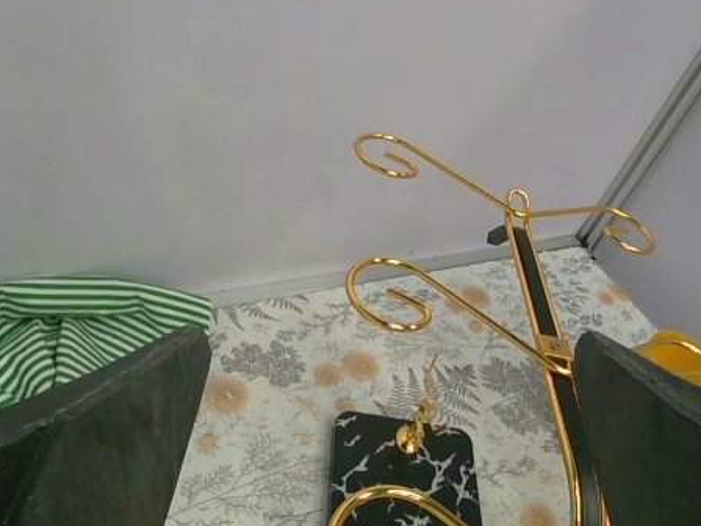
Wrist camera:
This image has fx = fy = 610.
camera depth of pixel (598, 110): 30.6 in.
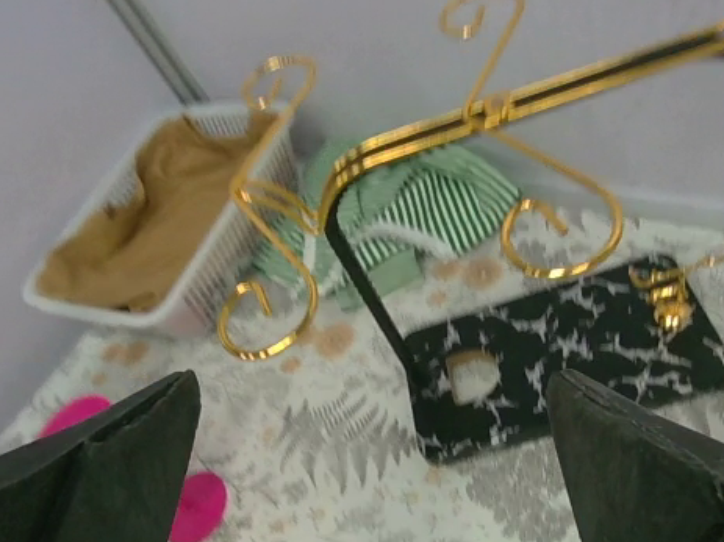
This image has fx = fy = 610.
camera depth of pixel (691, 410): 18.6 in.
